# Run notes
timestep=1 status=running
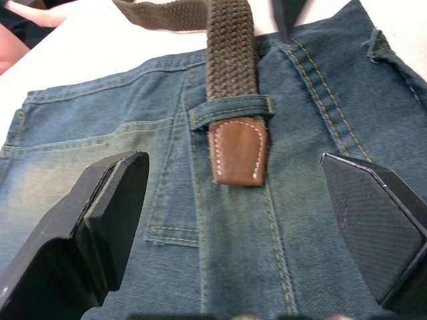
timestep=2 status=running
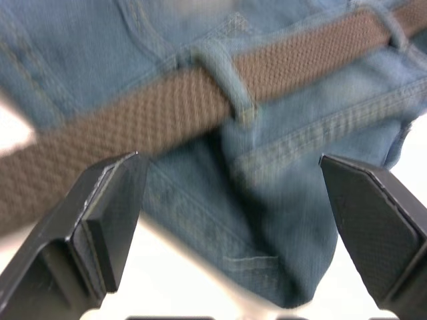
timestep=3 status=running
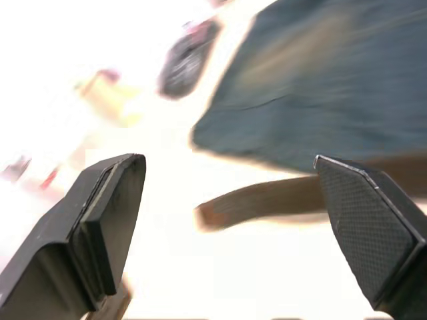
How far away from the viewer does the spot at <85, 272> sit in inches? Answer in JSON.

{"value_in": 2.4}

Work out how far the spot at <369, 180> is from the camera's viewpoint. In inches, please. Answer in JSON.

{"value_in": 2.8}

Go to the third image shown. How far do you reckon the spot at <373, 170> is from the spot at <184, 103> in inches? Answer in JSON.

{"value_in": 19.6}

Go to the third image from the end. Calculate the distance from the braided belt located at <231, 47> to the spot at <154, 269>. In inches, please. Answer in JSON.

{"value_in": 5.9}

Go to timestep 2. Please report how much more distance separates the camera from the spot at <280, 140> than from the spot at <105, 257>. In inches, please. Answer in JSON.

{"value_in": 2.2}

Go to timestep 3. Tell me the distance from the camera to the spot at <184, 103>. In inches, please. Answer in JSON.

{"value_in": 21.6}

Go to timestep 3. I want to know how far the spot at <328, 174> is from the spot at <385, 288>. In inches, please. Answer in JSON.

{"value_in": 1.6}

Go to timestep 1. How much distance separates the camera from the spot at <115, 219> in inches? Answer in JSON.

{"value_in": 2.6}

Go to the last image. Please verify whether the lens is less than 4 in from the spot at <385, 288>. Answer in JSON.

{"value": true}

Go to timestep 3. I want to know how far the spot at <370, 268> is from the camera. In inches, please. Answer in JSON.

{"value_in": 2.7}

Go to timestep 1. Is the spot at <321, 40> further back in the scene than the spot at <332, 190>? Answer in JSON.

{"value": true}

